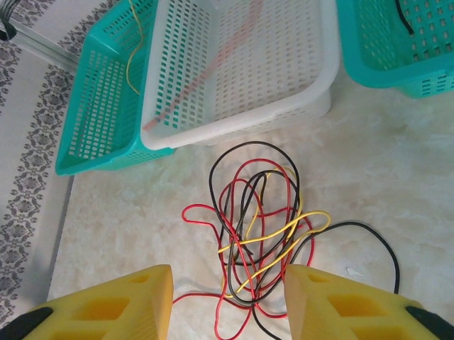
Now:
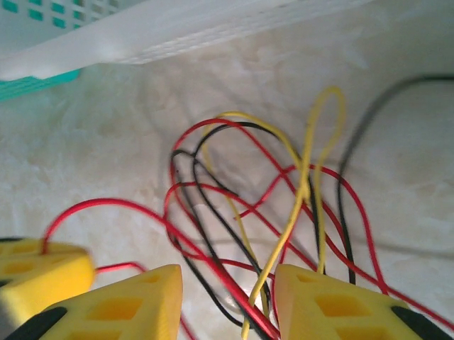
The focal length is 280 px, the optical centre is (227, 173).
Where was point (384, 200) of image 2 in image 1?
[334, 211]
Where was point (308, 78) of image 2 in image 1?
[296, 151]
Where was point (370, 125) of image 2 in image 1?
[326, 173]
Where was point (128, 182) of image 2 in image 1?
[195, 212]
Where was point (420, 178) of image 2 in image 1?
[350, 199]
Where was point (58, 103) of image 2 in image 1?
[158, 168]
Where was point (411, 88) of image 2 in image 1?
[344, 155]
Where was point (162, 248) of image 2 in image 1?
[212, 251]
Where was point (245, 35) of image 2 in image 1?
[266, 131]
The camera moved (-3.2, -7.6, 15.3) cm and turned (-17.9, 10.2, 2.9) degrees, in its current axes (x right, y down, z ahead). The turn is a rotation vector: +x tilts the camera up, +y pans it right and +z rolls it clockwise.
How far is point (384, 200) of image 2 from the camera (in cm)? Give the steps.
In image 1: (334, 211)
Lens distortion: small
Without the rotation = (334, 211) rotated by (17.9, -10.2, -2.9) degrees = (280, 119)
Parallax in x = 280 − 384 = -104 px
Pixels from centre = 280 − 227 = 53 px
Depth = (focal length × move right − pixels from centre × move ahead) ÷ parallax = (280 × (-3.2) − 53 × 15.3) ÷ (-104) = (-896 − 810.9) ÷ (-104) = -1706.9 ÷ (-104) = 16.4 cm
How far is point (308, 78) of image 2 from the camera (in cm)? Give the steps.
In image 1: (296, 151)
Lens distortion: small
Without the rotation = (296, 151) rotated by (17.9, -10.2, -2.9) degrees = (244, 57)
Parallax in x = 244 − 308 = -64 px
Pixels from centre = 244 − 227 = 17 px
Depth = (focal length × move right − pixels from centre × move ahead) ÷ parallax = (280 × (-3.2) − 17 × 15.3) ÷ (-64) = (-896 − 260.1) ÷ (-64) = -1156.1 ÷ (-64) = 18.1 cm
